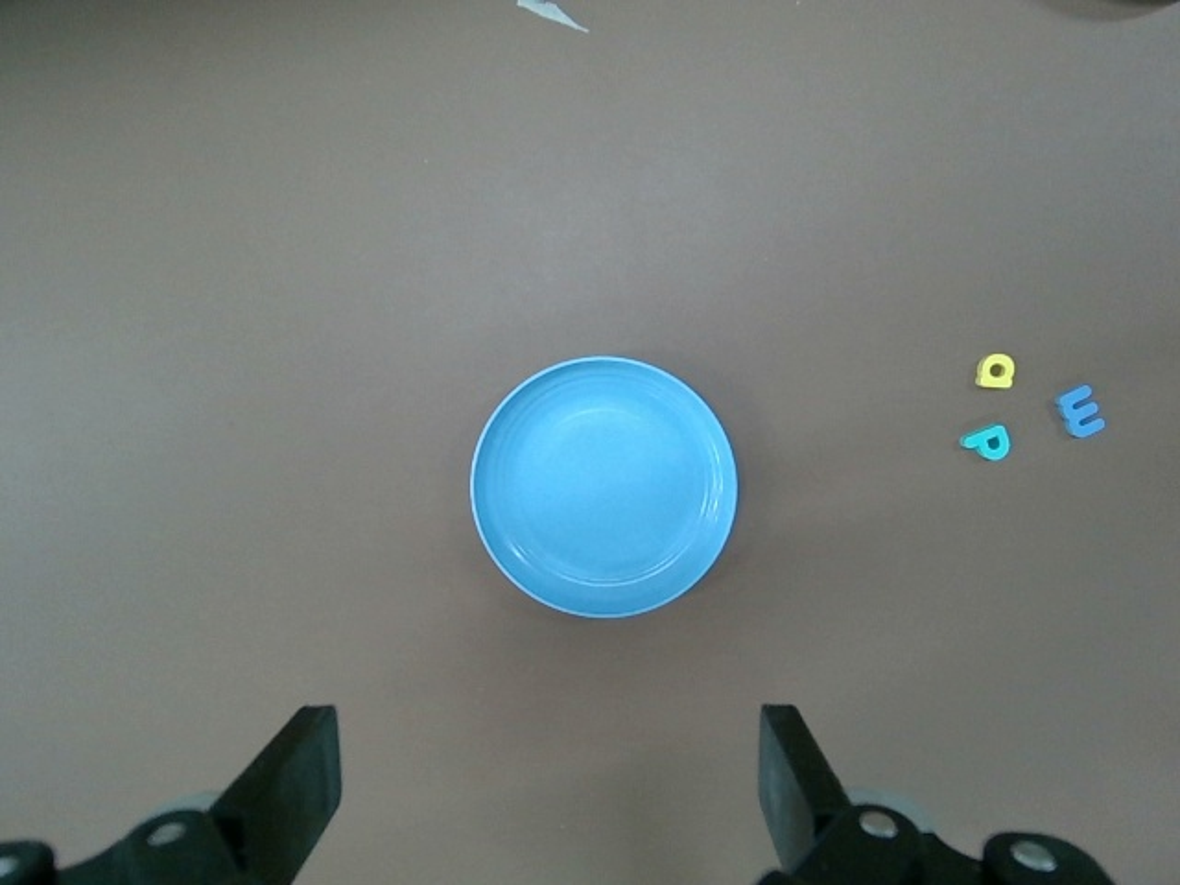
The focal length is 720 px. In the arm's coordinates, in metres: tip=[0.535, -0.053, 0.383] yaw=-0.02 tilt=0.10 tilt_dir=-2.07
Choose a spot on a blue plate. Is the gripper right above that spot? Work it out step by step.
Blue plate: pixel (603, 471)
Spot straight below the gripper: (606, 441)
Error right in the image ≈ -0.003 m
Error up in the image ≈ -0.023 m
Image right, in the arm's axes = (cos(yaw), sin(yaw)) = (cos(-0.02), sin(-0.02)) = (1.000, -0.020)
Image up, in the arm's axes = (-sin(yaw), cos(yaw)) = (0.020, 1.000)
Move = error right · image right + error up · image up = -0.003 · (1.000, -0.020) + (-0.023) · (0.020, 1.000) = (-0.003, -0.023) m
New position = tip + move = (0.535, -0.053) + (-0.003, -0.023) = (0.532, -0.076) m
Distance to move = √((-0.003)² + (-0.023)²) = 0.023 m
Lined up (within 0.02 m)? 0.023 ≥ 0.02, so no
